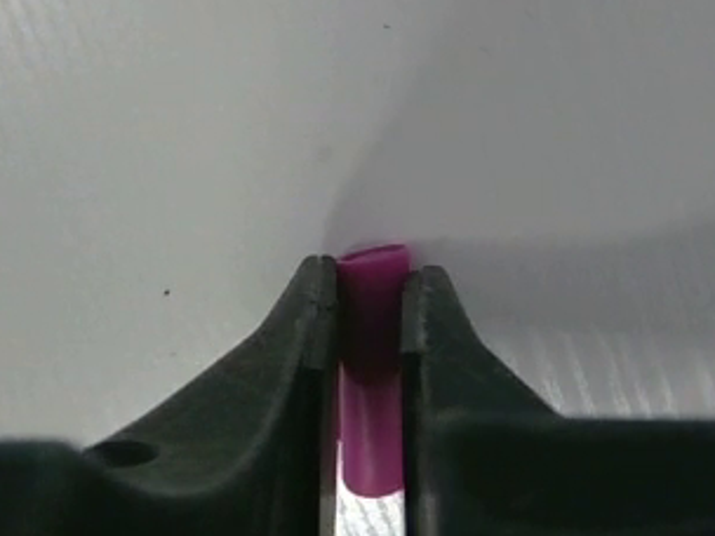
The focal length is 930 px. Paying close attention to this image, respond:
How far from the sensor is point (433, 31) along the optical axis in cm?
13.7

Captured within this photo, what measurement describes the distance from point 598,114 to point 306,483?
0.233ft

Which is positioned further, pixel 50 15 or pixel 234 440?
pixel 50 15

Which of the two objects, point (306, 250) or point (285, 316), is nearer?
point (285, 316)

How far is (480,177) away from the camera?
0.469ft

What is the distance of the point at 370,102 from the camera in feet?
0.467

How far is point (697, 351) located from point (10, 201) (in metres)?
0.116

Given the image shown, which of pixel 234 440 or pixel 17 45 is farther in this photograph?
pixel 17 45

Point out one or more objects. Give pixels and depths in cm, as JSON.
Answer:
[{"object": "magenta cap", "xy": [370, 377], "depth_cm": 15.0}]

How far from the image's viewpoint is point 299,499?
0.097m

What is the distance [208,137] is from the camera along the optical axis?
0.149 m

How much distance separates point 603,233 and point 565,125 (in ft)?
0.060

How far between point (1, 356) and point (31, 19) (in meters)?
0.059

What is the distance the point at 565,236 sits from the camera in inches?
5.66

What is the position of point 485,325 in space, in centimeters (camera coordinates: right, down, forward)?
(2.1, 0.9, 15.1)

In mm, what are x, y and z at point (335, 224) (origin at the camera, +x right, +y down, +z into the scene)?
(-3, -7, 150)

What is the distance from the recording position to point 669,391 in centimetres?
14.9

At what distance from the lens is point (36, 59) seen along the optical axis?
0.491 ft
